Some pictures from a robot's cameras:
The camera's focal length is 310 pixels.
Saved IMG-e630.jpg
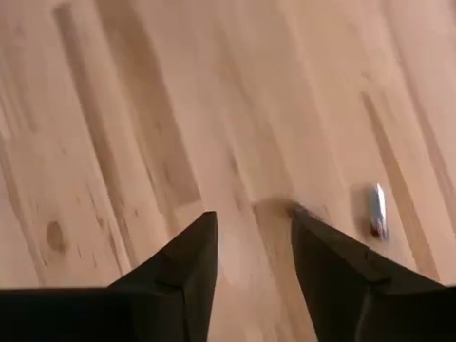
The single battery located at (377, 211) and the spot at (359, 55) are 6 in apart.
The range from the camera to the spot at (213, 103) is 12 in.
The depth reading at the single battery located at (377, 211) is 11 in.
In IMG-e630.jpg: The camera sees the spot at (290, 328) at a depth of 12 in.
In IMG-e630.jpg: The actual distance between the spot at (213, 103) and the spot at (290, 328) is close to 9 in.
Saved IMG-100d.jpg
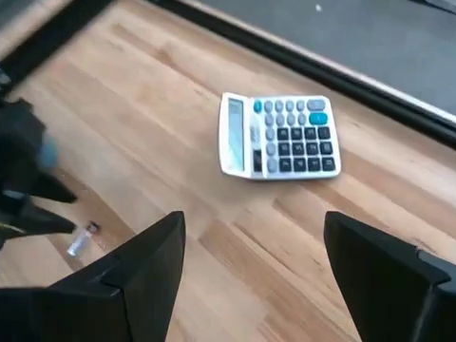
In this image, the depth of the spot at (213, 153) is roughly 17 in.
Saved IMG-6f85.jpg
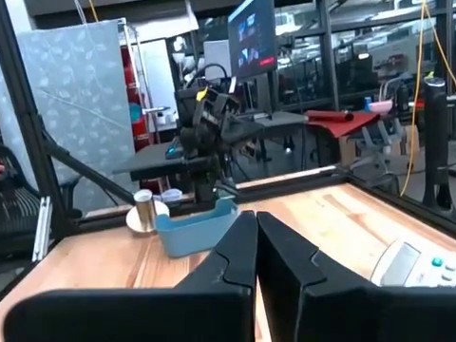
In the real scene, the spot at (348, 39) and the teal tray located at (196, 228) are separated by 154 in, point to point.
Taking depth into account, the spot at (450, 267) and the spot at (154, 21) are 140 in apart.
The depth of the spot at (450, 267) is 14 in.
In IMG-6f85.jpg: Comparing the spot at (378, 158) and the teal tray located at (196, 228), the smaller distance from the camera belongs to the teal tray located at (196, 228).
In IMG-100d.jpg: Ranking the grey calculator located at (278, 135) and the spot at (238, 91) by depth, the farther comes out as the spot at (238, 91).
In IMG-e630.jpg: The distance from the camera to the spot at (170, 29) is 12 in.
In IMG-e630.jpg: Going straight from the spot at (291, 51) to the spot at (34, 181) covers 11 in.
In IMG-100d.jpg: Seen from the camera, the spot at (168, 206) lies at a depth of 16 in.
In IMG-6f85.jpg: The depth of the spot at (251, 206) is 29 in.
